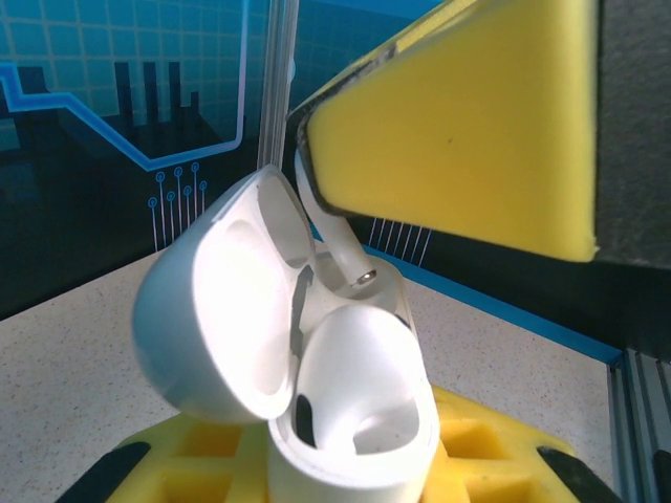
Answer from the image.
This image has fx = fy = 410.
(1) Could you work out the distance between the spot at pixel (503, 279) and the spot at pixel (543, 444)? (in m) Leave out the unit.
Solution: 0.713
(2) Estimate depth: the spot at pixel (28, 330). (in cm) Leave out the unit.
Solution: 49.7
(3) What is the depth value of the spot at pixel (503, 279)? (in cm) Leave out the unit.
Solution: 72.3
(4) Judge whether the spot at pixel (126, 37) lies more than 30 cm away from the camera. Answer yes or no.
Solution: Yes.
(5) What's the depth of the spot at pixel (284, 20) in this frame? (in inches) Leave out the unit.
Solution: 28.3
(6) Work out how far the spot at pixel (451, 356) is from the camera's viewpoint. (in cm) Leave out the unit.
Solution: 57.9
